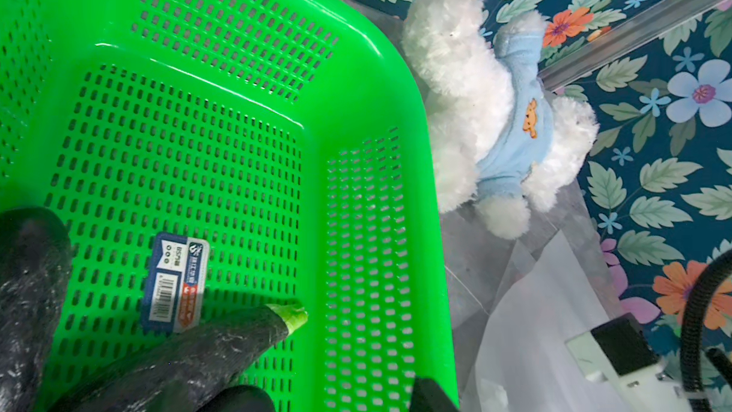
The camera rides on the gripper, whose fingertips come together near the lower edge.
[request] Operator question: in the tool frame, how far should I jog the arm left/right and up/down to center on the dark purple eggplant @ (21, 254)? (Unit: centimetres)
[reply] Left by 12.7 centimetres, then down by 2.4 centimetres
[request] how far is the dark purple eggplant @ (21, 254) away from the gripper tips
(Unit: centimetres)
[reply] Roughly 15.4 centimetres
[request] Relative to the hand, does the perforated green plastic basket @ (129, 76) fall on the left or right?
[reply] Left
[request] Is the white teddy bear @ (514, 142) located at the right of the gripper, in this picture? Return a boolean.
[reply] True
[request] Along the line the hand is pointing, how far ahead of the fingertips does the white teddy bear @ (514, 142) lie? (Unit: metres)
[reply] Roughly 0.314 metres
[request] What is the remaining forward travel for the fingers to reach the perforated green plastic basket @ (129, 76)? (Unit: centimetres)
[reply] Roughly 21.6 centimetres
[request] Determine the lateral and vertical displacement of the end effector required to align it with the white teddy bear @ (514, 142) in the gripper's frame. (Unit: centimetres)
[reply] Right by 20.9 centimetres, then down by 7.3 centimetres
